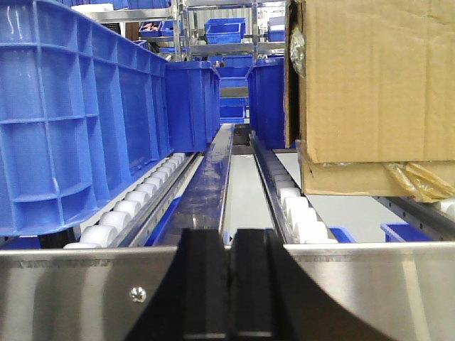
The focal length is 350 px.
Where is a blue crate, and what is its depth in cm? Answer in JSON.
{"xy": [89, 118], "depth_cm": 30.4}
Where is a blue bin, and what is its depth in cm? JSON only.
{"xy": [192, 81], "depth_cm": 66.5}
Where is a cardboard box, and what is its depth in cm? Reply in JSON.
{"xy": [370, 102], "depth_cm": 34.3}
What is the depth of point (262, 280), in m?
0.087
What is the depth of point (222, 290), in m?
0.080
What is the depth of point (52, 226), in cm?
26.1
